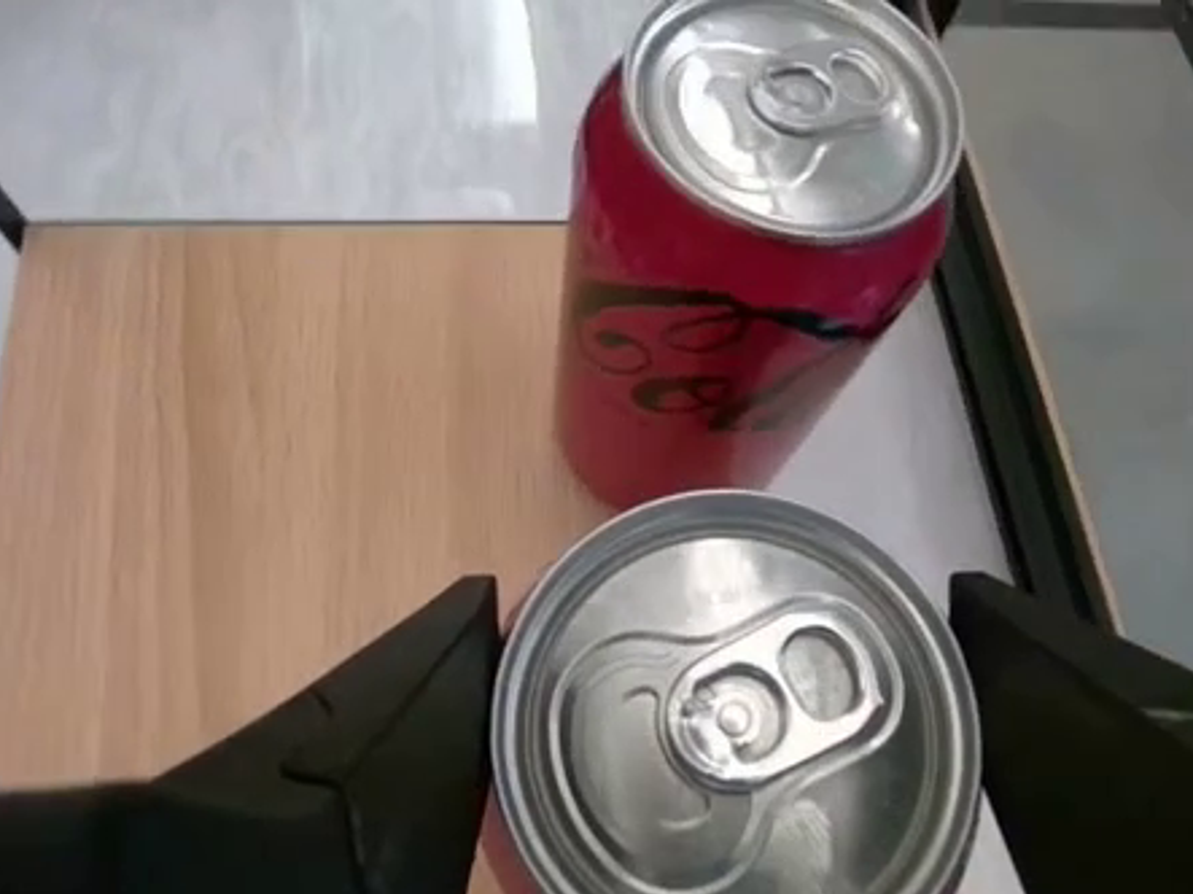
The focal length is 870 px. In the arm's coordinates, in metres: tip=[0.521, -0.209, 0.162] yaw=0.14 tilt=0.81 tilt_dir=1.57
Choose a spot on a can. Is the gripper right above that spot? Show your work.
Can: at (766, 157)
Spot straight below the gripper: (725, 632)
Offset right in the picture ≈ 0.008 m
Offset up in the picture ≈ 0.073 m
Picture right, in the arm's axes = (cos(yaw), sin(yaw)) = (cos(0.14), sin(0.14)) = (0.990, 0.140)
Picture up, in the arm's axes = (-sin(yaw), cos(yaw)) = (-0.140, 0.990)
Move = offset right · picture right + offset up · picture up = 0.008 · (0.990, 0.140) + 0.073 · (-0.140, 0.990) = (-0.002, 0.073) m
New position = tip + move = (0.521, -0.209) + (-0.002, 0.073) = (0.519, -0.136) m
Length of the move = √((-0.002)² + 0.073²) = 0.073 m
Lined up (within 0.02 m)? 0.073 ≥ 0.02, so no
